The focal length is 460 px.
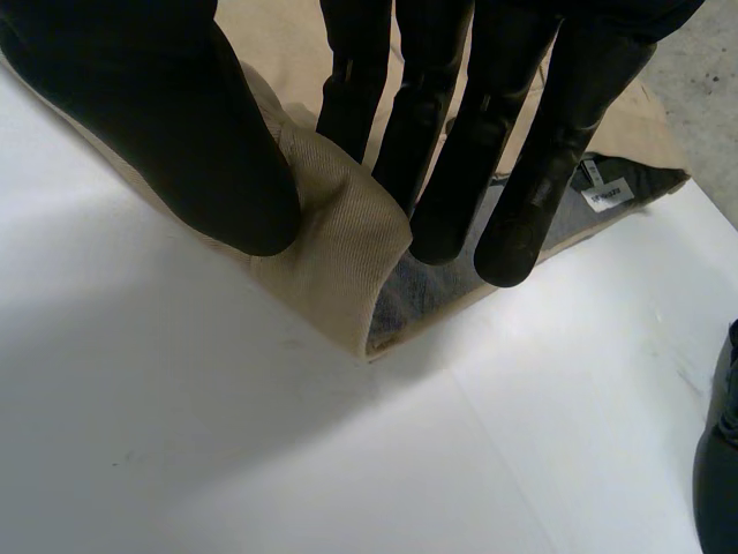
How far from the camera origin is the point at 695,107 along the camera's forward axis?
52.5 cm

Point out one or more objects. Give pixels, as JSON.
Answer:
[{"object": "small white label", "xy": [607, 194]}, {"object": "beige garment", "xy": [346, 231]}]

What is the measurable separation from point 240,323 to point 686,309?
0.973 feet

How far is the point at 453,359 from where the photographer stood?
157mm

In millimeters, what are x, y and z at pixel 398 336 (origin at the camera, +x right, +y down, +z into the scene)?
(11, 21, 148)

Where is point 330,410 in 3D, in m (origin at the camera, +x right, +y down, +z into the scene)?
(-0.009, 0.037, 0.122)

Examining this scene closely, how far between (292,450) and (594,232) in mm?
239

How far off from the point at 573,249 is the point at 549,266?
1.35 inches

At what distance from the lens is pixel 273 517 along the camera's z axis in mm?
101

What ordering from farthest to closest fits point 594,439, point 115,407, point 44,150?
point 594,439, point 44,150, point 115,407

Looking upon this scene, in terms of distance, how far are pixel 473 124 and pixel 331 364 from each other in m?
0.076

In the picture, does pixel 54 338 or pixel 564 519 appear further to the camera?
pixel 564 519

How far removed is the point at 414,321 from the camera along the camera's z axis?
0.156 metres

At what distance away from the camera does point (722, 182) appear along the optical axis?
521 millimetres

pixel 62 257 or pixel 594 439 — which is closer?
pixel 62 257

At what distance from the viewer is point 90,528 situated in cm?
8.3

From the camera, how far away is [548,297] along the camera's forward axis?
211mm

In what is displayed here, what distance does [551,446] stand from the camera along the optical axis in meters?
0.160
